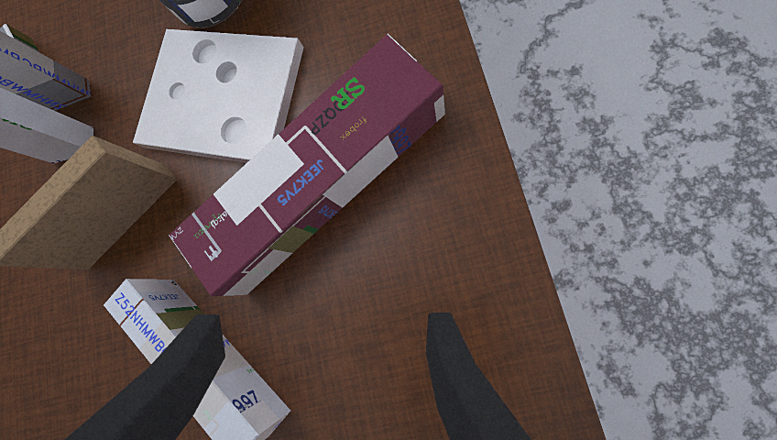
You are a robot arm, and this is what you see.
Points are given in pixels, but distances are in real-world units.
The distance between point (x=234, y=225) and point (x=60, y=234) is 122 millimetres.
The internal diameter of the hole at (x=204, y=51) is 20 millimetres.
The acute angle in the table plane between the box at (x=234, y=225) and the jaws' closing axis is 41 deg.
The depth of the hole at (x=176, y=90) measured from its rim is 4 millimetres.
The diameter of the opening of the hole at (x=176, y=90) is 14 millimetres.
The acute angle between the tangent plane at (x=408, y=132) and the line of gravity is 0 deg.
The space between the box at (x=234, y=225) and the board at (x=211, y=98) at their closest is 9 millimetres.
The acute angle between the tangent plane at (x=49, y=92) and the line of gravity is 0 deg.
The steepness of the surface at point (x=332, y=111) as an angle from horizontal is 0 deg.
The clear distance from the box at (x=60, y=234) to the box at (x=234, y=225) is 56 millimetres.
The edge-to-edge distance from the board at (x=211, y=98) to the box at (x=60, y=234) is 11 millimetres.
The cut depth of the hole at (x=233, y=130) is 5 millimetres.
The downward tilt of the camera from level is 76 deg.
